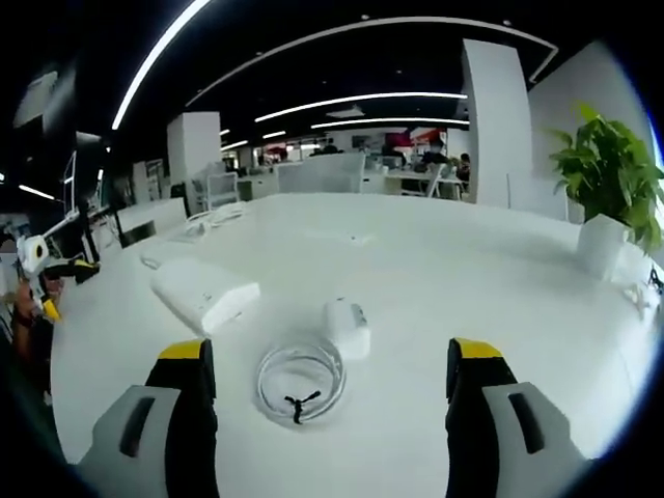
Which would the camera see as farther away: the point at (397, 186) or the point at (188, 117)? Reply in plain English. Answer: That's the point at (188, 117).
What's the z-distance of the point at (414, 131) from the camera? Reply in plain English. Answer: It's roughly 3.93 m from the lens.
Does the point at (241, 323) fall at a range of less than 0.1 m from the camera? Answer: No
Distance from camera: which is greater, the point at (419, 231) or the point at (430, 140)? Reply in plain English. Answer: The farther one is the point at (430, 140).
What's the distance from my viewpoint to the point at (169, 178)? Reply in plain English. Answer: I'd estimate 3.79 m.
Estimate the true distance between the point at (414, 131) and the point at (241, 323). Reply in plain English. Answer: It comes to 4.86 m.
